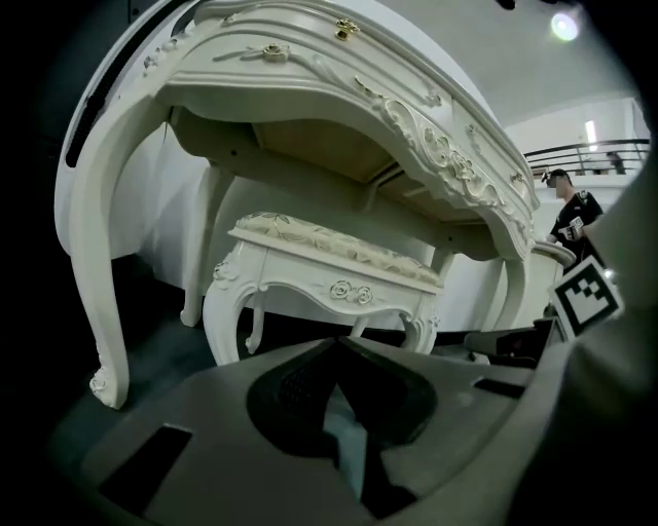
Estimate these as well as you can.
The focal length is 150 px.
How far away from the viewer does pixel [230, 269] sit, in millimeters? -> 174 millimeters
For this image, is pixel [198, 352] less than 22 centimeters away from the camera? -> No
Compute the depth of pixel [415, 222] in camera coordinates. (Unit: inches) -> 20.4 inches
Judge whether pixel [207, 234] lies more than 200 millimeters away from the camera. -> Yes
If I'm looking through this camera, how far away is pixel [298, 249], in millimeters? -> 189 millimeters
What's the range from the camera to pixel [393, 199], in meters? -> 0.469 meters
